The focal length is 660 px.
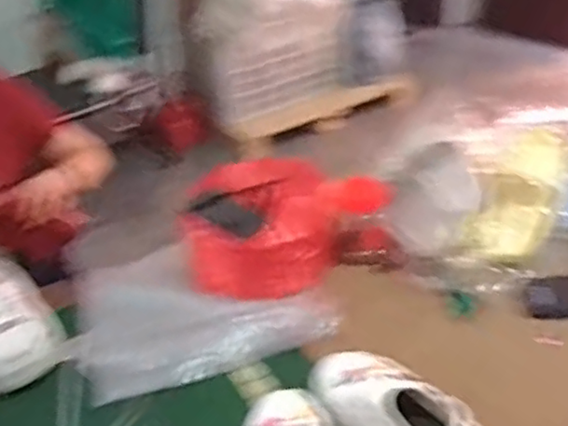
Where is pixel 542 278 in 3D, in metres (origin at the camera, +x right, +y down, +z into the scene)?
(0.423, 0.107, 1.094)

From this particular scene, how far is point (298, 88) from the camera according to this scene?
9.316 feet

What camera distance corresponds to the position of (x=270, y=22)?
2.489m

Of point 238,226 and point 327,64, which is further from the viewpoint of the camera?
point 327,64

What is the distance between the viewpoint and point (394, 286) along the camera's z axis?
3.640ft

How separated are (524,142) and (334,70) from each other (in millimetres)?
1784

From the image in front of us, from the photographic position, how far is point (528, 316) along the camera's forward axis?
3.542ft

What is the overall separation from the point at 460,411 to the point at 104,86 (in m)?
2.045

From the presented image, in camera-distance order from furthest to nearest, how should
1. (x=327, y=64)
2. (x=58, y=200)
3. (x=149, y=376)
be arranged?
1. (x=327, y=64)
2. (x=58, y=200)
3. (x=149, y=376)

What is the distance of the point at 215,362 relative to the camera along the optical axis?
1.010 metres

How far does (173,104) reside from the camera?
112.51 inches

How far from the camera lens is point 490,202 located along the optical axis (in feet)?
3.711

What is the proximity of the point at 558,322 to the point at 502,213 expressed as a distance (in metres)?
0.197

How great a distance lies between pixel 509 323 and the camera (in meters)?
1.079

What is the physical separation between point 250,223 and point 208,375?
0.997 ft

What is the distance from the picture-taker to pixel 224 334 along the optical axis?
102.4 cm

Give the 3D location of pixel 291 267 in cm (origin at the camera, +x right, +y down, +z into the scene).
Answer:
(1.2, 9.3, 111.9)

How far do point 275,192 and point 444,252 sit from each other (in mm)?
314

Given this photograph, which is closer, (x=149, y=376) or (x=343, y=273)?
(x=149, y=376)

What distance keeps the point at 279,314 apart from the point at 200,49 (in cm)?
165.6

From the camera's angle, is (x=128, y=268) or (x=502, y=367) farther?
(x=128, y=268)

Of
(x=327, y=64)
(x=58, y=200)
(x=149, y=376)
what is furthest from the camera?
(x=327, y=64)

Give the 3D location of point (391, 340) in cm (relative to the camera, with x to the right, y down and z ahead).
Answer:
(17.5, 20.8, 108.1)
